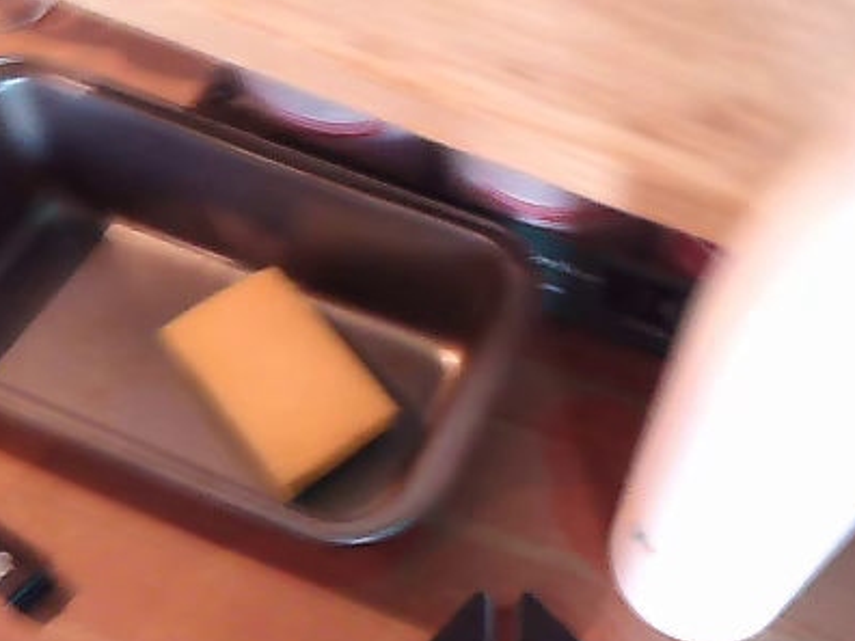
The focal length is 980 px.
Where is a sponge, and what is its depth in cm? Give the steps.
Location: (264, 355)
Opposite edges: (223, 416), (336, 333)
Apparent size = sqrt((336 - 223)^2 + (416 - 333)^2) = 140 px
True size ≈ 5.9 cm
Distance = focal length * true size / apparent size = 980 * 5.9 / 140 = 41.3 cm
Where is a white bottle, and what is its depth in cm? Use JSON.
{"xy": [834, 344], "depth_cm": 22.7}
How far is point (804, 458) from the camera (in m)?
0.26
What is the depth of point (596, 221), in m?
0.41
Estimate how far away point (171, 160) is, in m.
0.42
